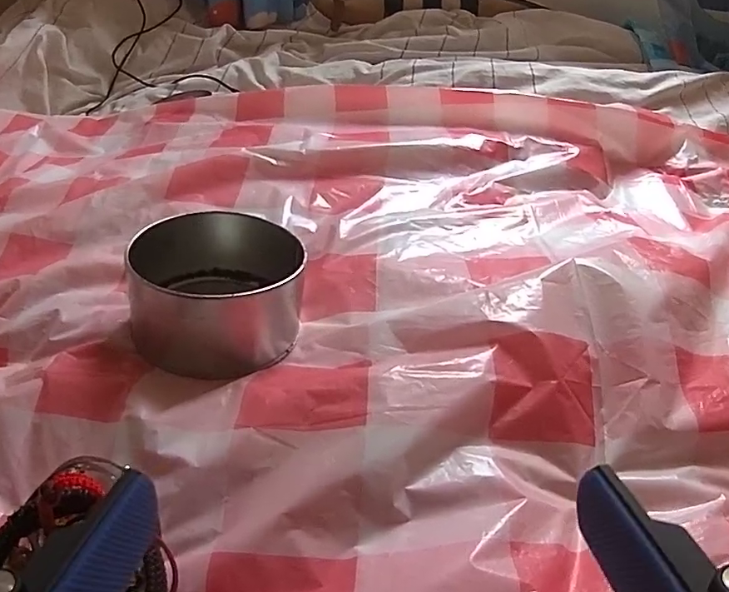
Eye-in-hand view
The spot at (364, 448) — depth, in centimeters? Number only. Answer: 19.8
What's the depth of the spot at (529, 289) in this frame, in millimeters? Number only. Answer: 262
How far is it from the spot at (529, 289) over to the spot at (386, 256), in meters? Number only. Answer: 0.104
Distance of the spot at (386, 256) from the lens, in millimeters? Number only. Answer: 333
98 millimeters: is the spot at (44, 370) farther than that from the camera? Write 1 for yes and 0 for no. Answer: 1
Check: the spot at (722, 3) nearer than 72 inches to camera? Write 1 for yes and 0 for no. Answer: 1
